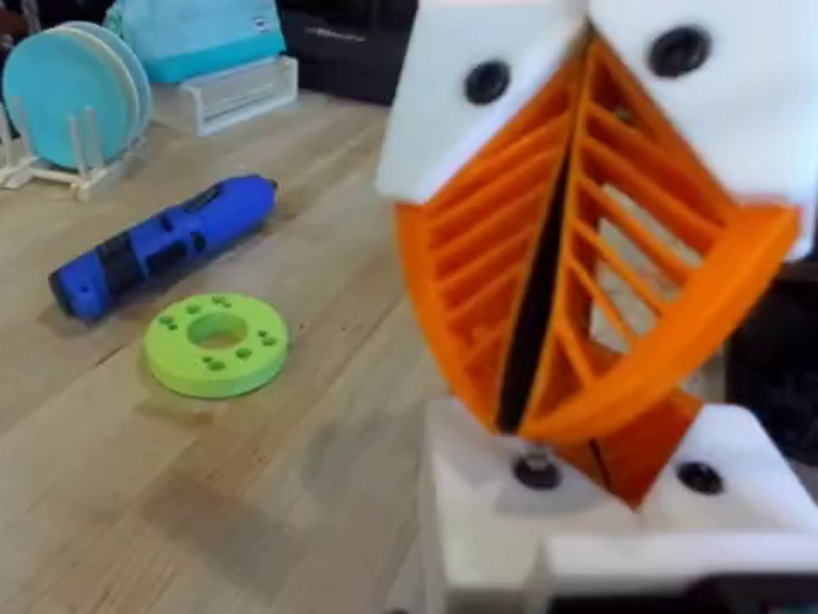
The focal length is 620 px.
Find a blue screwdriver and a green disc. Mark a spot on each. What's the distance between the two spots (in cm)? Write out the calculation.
Blue screwdriver: at (164, 248), depth ~ 44.9 cm
Green disc: at (218, 343), depth ~ 41.3 cm
Offset in the image plane ~ 8.4 cm
Depth offset = 44.9 - 41.3 = 3.6 cm
Total distance = sqrt(offset in the image plane**2 + depth offset**2) = sqrt(8.4**2 + 3.6**2) = 9.1 cm
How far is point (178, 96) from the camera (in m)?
0.673
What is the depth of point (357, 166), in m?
0.677
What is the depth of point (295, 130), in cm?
74.3
